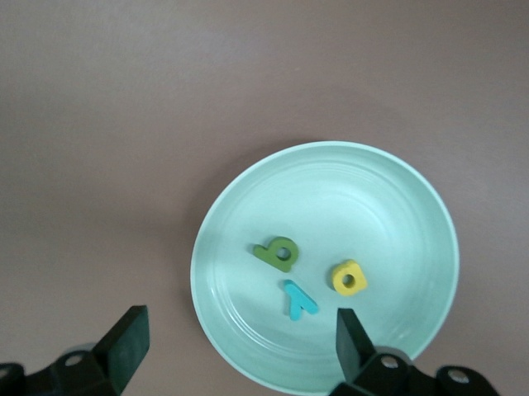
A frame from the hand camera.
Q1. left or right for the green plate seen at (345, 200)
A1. right

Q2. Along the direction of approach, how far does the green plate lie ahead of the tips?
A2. 8.8 cm

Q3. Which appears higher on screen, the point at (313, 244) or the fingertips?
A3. the point at (313, 244)

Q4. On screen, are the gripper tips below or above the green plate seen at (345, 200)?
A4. below

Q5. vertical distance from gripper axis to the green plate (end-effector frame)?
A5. 4.9 cm up

